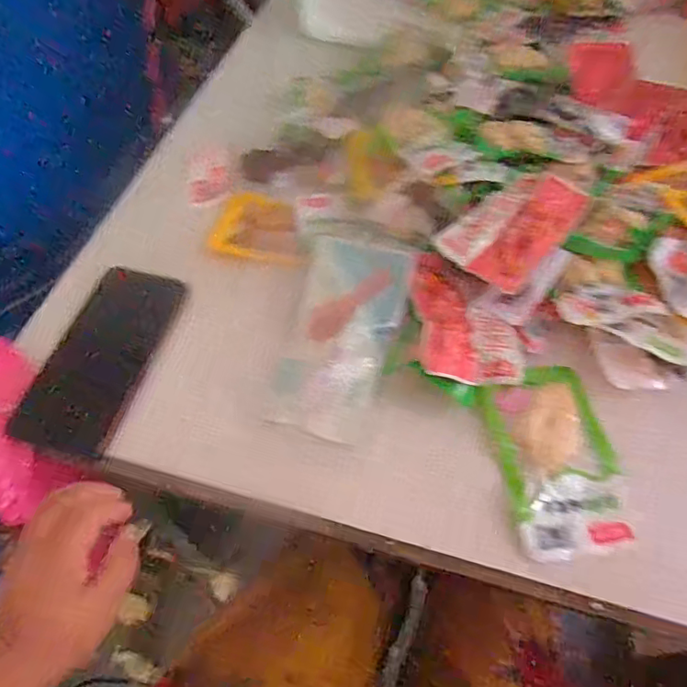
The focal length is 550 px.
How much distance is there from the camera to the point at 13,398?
410mm

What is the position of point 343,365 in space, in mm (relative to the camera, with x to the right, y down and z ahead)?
(0, 16, 417)

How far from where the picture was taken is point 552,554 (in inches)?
13.94

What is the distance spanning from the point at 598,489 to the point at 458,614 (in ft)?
0.482

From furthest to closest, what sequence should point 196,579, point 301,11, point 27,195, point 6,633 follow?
point 27,195 → point 301,11 → point 196,579 → point 6,633

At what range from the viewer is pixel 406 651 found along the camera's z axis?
415mm

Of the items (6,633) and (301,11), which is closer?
(6,633)

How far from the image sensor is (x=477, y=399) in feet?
1.334

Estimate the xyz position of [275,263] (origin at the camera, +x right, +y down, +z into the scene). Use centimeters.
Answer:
(-5.9, -6.9, 47.1)

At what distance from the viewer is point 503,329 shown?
42.3cm

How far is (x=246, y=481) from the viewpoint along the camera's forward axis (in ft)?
1.260

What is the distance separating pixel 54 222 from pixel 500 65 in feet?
2.033

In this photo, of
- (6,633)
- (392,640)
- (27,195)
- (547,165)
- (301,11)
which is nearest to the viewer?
(6,633)

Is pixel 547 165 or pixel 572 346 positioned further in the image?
pixel 547 165

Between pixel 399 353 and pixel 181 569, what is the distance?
216mm

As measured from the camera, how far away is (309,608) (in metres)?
0.417

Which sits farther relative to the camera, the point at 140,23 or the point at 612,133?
the point at 140,23

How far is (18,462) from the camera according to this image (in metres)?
0.393

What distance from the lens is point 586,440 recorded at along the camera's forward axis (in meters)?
0.396

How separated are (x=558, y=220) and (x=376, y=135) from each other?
0.587 feet

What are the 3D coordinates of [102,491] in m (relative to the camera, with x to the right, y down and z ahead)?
(-0.153, 0.094, 0.348)

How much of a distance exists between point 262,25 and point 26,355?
51.8cm

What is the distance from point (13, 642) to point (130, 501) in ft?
0.309
